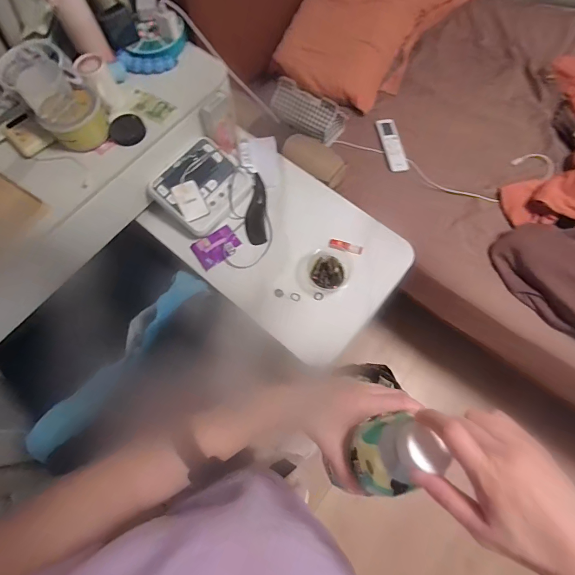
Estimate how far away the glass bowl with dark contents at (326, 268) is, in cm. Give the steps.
Opposite edges: (306, 271), (352, 271)
Real size across the line of sight: about 10.9 cm
Size in pixels = 352 - 306 = 46 px
Focal length: about 360 px
Distance = focal length * real size / size in pixels = 360 * 10.9 / 46 = 85.3 cm
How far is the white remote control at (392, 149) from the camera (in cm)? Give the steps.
Opposite edges: (383, 119), (401, 172)
Real size across the line of sight: about 16.4 cm
Size in pixels = sqrt((401 - 383)^2 + (172 - 119)^2) = 56 px
Distance = focal length * real size / size in pixels = 360 * 16.4 / 56 = 105.4 cm
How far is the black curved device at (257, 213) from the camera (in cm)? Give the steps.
Opposite edges: (254, 173), (256, 245)
Real size across the line of sight: about 18.6 cm
Size in pixels = sqrt((256 - 254)^2 + (245 - 173)^2) = 72 px
Distance = focal length * real size / size in pixels = 360 * 18.6 / 72 = 93.0 cm
